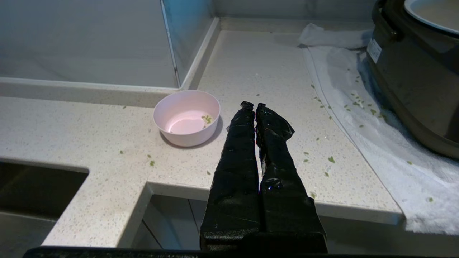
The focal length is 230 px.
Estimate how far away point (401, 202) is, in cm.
33.4
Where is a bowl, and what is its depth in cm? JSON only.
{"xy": [187, 110], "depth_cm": 46.2}
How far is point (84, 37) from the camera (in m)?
0.408
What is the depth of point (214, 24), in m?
0.688
